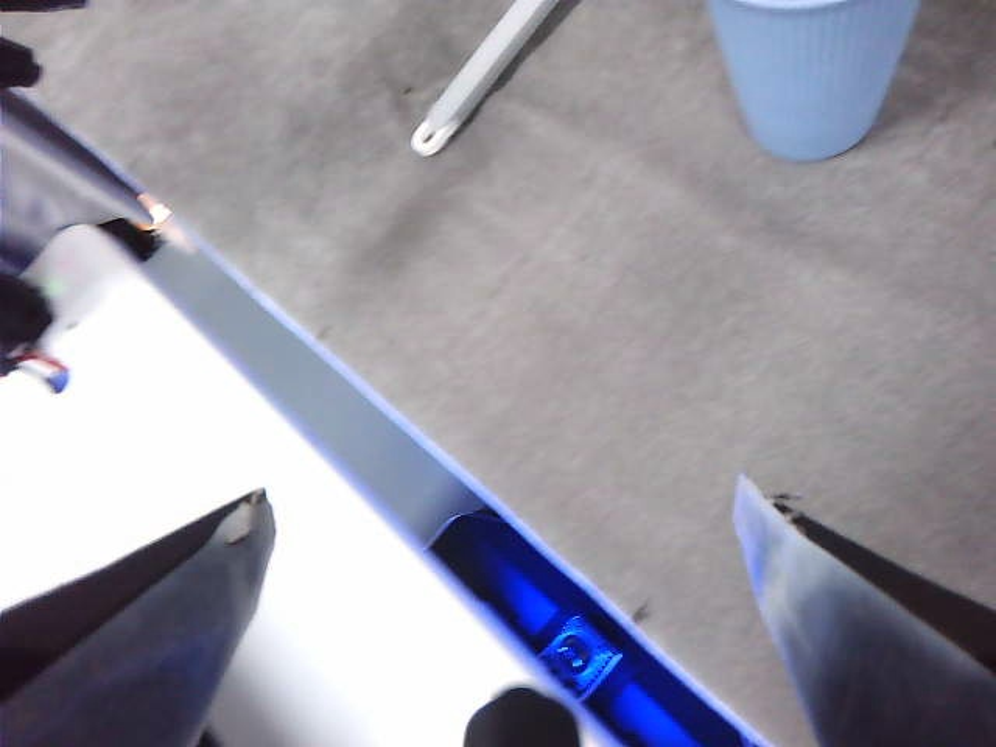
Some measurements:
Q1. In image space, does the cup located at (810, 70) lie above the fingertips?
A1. Yes.

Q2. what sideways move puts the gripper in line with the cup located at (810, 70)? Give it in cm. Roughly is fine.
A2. Right: 11 cm.

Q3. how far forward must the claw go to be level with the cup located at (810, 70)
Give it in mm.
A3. 161 mm.

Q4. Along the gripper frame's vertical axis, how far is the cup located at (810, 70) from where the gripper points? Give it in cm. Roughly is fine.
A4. Up: 8 cm.

